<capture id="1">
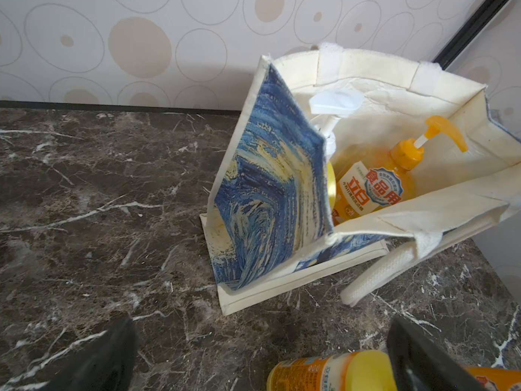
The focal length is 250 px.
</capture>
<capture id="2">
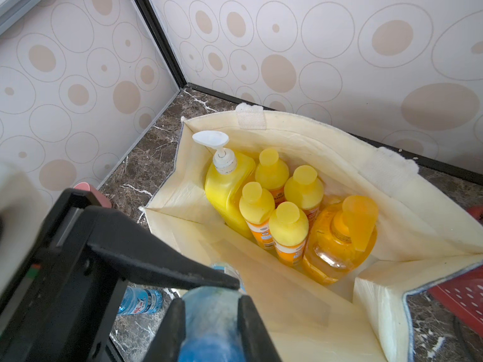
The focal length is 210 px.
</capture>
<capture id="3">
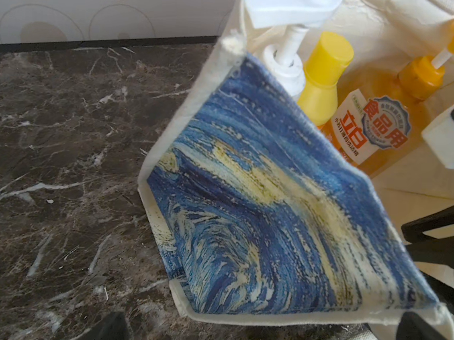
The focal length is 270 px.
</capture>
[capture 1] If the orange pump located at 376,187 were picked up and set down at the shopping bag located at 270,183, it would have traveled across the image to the left.
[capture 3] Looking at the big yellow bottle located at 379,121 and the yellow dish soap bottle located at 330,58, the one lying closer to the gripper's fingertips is the yellow dish soap bottle.
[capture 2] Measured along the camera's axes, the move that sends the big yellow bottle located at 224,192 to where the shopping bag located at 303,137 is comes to 97 mm right, 69 mm up and 72 mm back.
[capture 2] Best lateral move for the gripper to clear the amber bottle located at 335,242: left.
